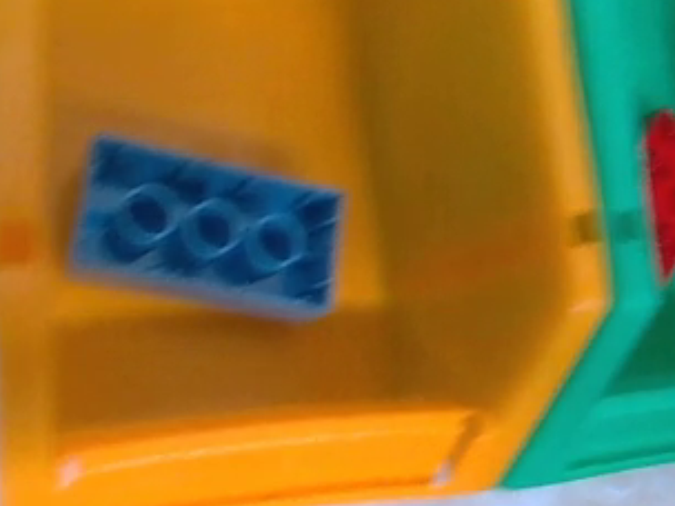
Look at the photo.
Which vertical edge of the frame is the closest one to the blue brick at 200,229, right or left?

left

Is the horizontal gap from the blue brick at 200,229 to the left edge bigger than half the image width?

no

